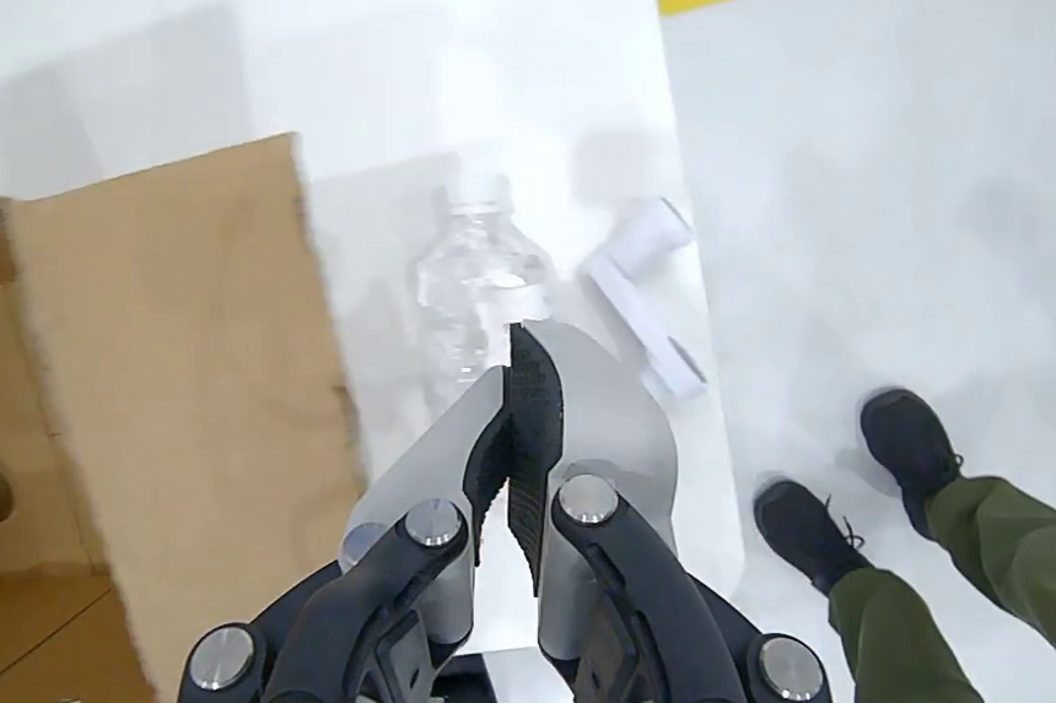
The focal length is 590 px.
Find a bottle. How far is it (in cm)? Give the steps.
Location: (479, 285)
Endpoints: (415, 301), (549, 284)
Apparent size = √((549 - 415)² + (301 - 284)²) = 135 px
Actual size ≈ 8.3 cm
Depth = focal length · actual size / apparent size = 590 · 8.3 / 135 = 36.3 cm
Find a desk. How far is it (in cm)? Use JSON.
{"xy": [328, 5], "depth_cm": 33.5}
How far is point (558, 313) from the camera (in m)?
0.358
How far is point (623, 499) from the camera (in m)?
0.088
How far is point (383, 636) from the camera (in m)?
0.077
